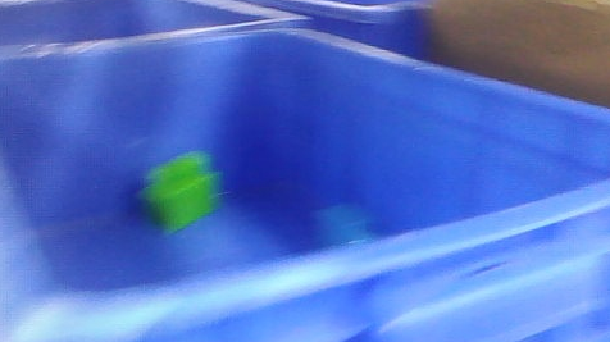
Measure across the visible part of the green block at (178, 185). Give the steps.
True size: about 6.2 cm
Edge pixels: (166, 161), (196, 221)
Apparent size = sqrt((196 - 166)^2 + (221 - 161)^2) = 67 px
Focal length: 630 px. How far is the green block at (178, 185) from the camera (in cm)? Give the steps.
Depth = focal length * true size / apparent size = 630 * 6.2 / 67 = 58.3 cm
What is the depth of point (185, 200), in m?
0.574
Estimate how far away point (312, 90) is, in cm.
58.4
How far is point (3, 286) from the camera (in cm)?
20.6
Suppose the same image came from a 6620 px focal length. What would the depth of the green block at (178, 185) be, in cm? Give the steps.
Depth = focal length * true size / apparent size = 6620 * 6.2 / 67 = 612.6 cm
